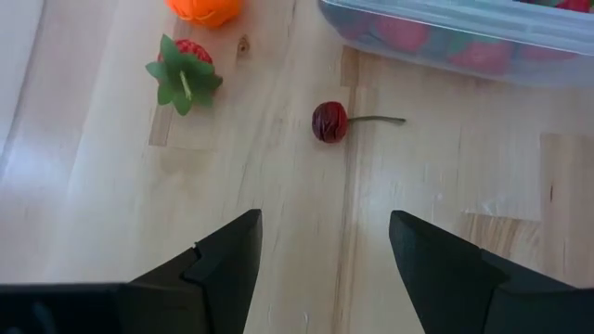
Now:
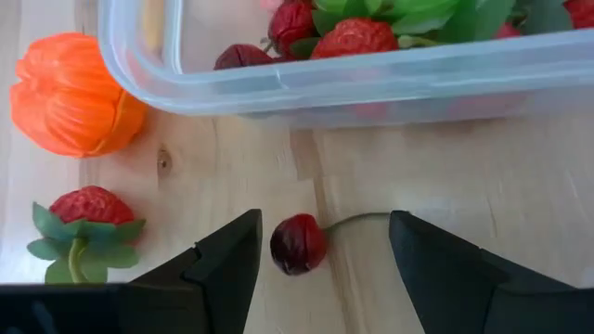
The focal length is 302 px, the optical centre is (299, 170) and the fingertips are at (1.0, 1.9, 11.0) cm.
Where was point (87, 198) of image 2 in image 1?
[195, 46]
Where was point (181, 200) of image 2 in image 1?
[249, 78]
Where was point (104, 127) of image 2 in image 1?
[219, 2]
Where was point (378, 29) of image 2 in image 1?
out of view
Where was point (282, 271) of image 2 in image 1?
[316, 137]
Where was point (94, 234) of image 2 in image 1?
[193, 71]
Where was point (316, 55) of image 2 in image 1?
out of view
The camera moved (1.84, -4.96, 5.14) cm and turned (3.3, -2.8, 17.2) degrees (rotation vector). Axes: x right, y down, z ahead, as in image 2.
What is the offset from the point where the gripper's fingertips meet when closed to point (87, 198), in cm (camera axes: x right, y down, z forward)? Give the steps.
Match in image 1: (195, 46)
Lens distortion: small
Without the rotation = (195, 46) rotated by (-3.3, 2.8, -17.2) degrees = (185, 100)
Shift in x = 185 − 87 = 98 px
Pixels from centre = 185 − 299 = -114 px
Depth = (focal length × move right − pixels from centre × move ahead) / shift = (302 × 1.84 − (-114) × 5.14) / 98 = (555.68 − (-585.96)) / 98 = 1141.64 / 98 = 11.6 cm
Right of the camera ≈ -8.3 cm
Down from the camera ≈ 1.1 cm
From the fingertips = (right, down, depth) − fingertips = (-8.3, 1.1, 11.6) − (1.0, 1.9, 11.0) = (-9.3, -0.8, 0.6) cm
If I closed now, would that point be between the fingertips? no
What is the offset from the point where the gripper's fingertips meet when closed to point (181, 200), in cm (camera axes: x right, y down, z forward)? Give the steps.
Match in image 1: (249, 78)
Lens distortion: small
Without the rotation = (249, 78) rotated by (-3.3, 2.8, -17.2) degrees = (243, 113)
Shift in y = 113 − 200 = -87 px
Pixels from centre = 113 − 170 = -57 px
Depth = (focal length × move down − pixels from centre × move ahead) / shift = (302 × (-4.96) − (-57) × 5.14) / (-87) = (-1497.92 − (-292.98)) / (-87) = -1204.94 / (-87) = 13.8 cm
Right of the camera = (x − centre x) × depth / focal length = (181 − 299) × 13.8 / 302 = -5.4 cm
Down from the camera = (y − centre y) × depth / focal length = (200 − 170) × 13.8 / 302 = 1.4 cm
From the fingertips = (right, down, depth) − fingertips = (-5.4, 1.4, 13.8) − (1.0, 1.9, 11.0) = (-6.4, -0.5, 2.8) cm
If I closed now, would that point be between the fingertips? no
